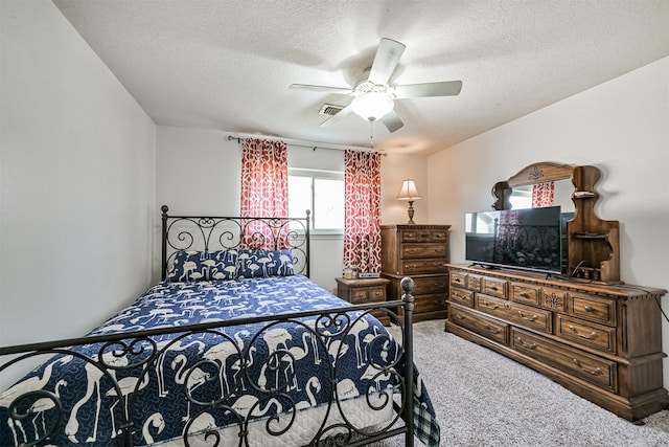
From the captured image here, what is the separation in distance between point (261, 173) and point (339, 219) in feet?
4.20

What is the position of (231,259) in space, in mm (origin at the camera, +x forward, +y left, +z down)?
(2914, 1127, 389)

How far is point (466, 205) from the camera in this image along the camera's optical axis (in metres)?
3.75

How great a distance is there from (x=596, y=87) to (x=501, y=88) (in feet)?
2.70

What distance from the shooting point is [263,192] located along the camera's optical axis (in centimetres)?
350

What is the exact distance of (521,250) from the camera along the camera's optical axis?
267cm

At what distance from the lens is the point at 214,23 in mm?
1618

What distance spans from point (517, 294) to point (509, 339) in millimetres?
459

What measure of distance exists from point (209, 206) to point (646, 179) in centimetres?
418

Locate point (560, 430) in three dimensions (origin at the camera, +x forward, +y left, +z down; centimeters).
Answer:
(167, -142, 130)

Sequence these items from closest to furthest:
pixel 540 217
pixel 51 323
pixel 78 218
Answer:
pixel 51 323 < pixel 78 218 < pixel 540 217

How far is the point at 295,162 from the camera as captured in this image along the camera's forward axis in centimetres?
373

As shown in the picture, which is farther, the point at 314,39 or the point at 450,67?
the point at 450,67

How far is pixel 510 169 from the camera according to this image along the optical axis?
3127 millimetres

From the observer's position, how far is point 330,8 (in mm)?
1507

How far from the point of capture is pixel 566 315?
2.17 metres

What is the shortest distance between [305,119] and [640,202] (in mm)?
3036

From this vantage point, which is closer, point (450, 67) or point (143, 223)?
point (450, 67)

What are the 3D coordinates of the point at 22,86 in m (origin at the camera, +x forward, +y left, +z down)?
(1.24, 1.45, -0.64)

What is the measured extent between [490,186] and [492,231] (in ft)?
2.25

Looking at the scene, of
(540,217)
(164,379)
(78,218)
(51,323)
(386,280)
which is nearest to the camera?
(164,379)

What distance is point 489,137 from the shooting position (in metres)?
3.39
